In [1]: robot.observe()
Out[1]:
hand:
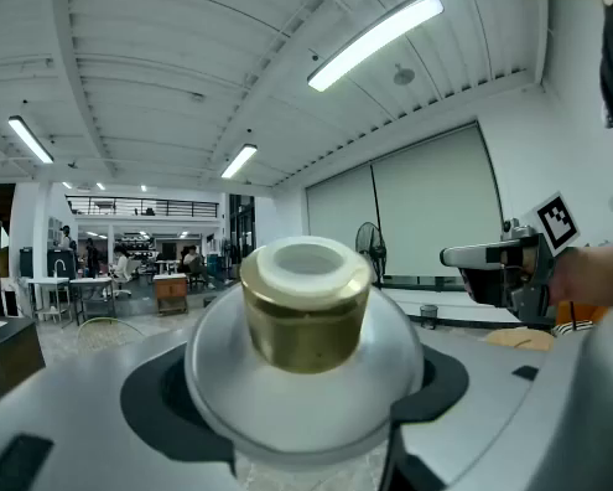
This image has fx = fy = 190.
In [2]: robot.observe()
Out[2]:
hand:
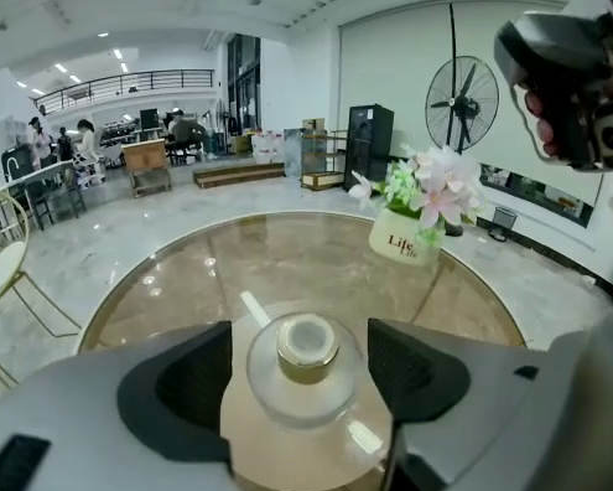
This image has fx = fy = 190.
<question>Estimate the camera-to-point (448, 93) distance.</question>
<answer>roughly 3.6 feet</answer>
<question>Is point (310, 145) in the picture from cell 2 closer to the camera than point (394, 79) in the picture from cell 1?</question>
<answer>no</answer>
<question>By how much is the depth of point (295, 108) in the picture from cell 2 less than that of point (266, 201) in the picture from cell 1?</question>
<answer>7.5 feet</answer>
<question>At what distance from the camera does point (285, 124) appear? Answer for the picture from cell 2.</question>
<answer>roughly 11.7 feet</answer>
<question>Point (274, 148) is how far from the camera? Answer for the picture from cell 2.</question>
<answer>roughly 11.2 feet</answer>
